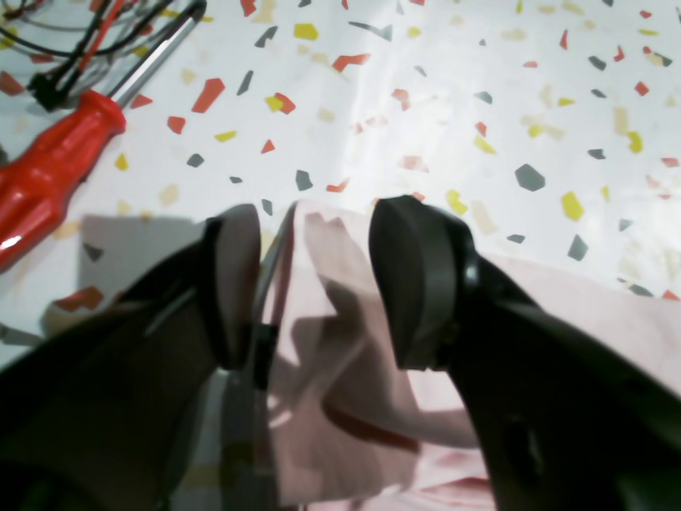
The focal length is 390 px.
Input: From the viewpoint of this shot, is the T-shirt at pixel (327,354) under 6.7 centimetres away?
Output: no
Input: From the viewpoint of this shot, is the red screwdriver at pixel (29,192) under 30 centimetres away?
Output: yes
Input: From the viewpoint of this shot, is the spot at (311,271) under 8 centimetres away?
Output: no
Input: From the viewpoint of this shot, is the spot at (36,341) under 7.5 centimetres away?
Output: no
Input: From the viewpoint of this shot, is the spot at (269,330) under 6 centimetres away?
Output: no
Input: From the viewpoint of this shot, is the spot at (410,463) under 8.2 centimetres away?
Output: no
